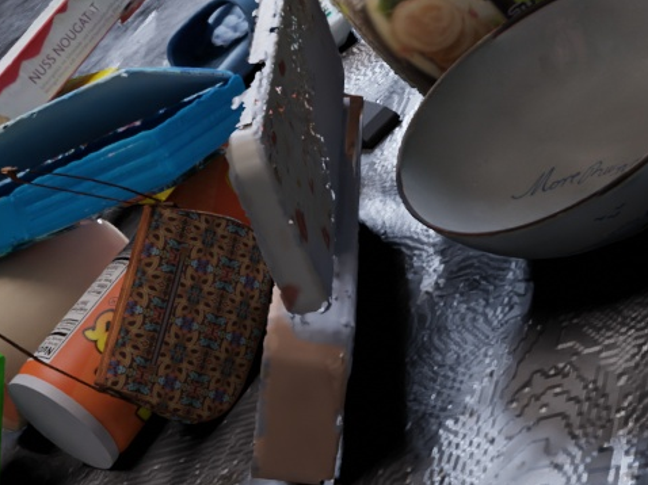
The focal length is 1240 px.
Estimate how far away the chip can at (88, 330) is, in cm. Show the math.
Edges: (228, 165), (28, 427)
Actual size parallel to the image plane ≈ 16.8 cm
Apparent size = √((228 − 28)² + (427 − 165)²) = 330 px
Depth = focal length × actual size / apparent size = 1240 × 16.8 / 330 = 63.1 cm
